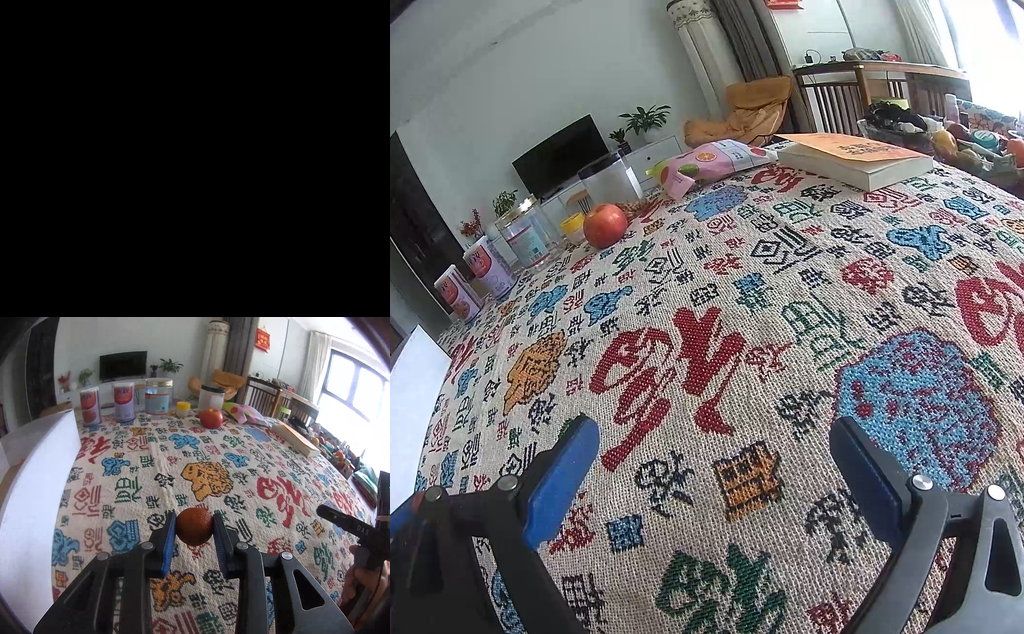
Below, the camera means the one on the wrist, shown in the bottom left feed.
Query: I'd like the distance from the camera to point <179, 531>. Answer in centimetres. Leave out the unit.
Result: 10.8
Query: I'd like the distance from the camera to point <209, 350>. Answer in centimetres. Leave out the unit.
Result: 196.7
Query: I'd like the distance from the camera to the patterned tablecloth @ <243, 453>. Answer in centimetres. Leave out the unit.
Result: 35.4
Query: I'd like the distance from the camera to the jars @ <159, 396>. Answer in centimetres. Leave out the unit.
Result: 38.8
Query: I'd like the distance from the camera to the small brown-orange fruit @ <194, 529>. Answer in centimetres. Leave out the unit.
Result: 10.5
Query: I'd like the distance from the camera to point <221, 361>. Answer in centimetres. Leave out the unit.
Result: 208.4
